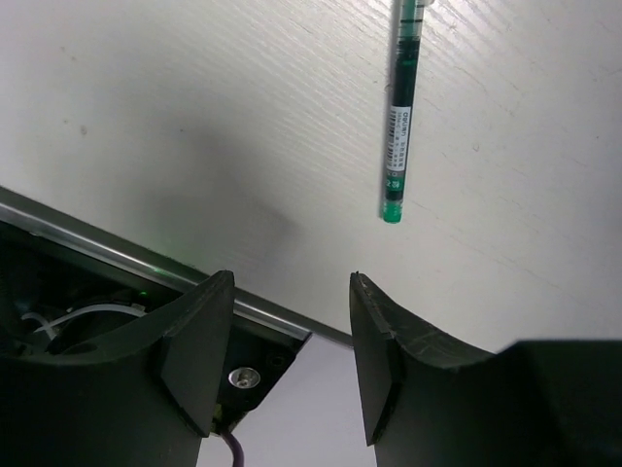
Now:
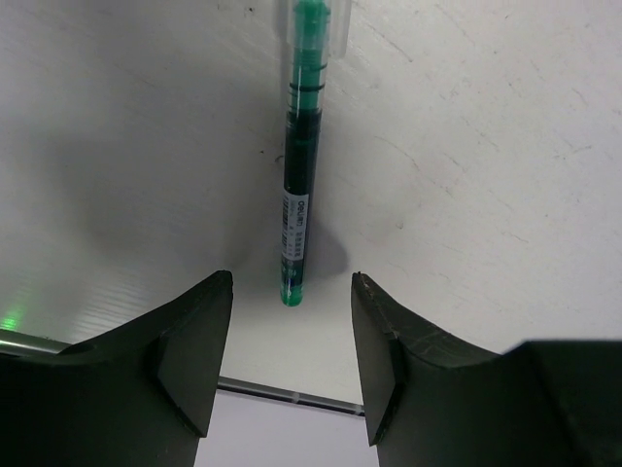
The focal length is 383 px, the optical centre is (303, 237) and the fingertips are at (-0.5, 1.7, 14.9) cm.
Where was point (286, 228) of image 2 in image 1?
[392, 140]
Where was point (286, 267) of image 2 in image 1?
[390, 179]
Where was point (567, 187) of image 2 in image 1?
[609, 108]
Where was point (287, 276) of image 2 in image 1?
[390, 190]
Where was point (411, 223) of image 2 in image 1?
[485, 145]
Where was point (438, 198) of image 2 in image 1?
[505, 121]
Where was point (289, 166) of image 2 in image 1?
[397, 84]
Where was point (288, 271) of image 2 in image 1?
[392, 184]
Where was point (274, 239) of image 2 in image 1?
[380, 159]
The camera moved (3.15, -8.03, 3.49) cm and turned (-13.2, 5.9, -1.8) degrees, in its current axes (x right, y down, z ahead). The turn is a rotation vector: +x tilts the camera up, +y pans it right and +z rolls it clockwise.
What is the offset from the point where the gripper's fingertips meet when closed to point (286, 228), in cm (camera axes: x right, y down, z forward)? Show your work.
Match in image 1: (392, 140)
Lens distortion: small
Corrected for the turn = (392, 140) rotated by (13.2, -5.9, 1.8) degrees = (362, 44)
Parallax in y = 44 - 228 = -184 px
Pixels from centre = 44 - 237 = -193 px
Depth = (focal length * move down - pixels from centre * move ahead) / parallax = (383 * (-8.03) - (-193) * 3.49) / (-184) = (-3075.49 - (-673.57)) / (-184) = -2401.92 / (-184) = 13.1 cm
Right of the camera = (x - centre x) * depth / focal length = (286 - 303) * 13.1 / 383 = -0.6 cm
Down from the camera = (y - centre y) * depth / focal length = (228 - 237) * 13.1 / 383 = -0.3 cm
From the fingertips = (right, down, depth) - fingertips = (-0.6, -0.3, 13.1) - (-0.5, 1.7, 14.9) = (-0.1, -2.0, -1.8) cm
Would closing now pinch that exact spot? no
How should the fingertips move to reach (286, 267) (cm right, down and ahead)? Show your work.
Match in image 1: (390, 179)
Lens distortion: small
Corrected for the turn = (390, 179) rotated by (13.2, -5.9, 1.8) degrees = (357, 88)
Parallax in y = 88 - 267 = -179 px
Pixels from centre = 88 - 237 = -149 px
Depth = (focal length * move down - pixels from centre * move ahead) / parallax = (383 * (-8.03) - (-149) * 3.49) / (-179) = (-3075.49 - (-520.01)) / (-179) = -2555.48 / (-179) = 14.3 cm
Right of the camera = (x - centre x) * depth / focal length = (286 - 303) * 14.3 / 383 = -0.6 cm
Down from the camera = (y - centre y) * depth / focal length = (267 - 237) * 14.3 / 383 = 1.1 cm
From the fingertips = (right, down, depth) - fingertips = (-0.6, 1.1, 14.3) - (-0.5, 1.7, 14.9) = (-0.1, -0.6, -0.6) cm
Would closing now pinch that exact spot? yes
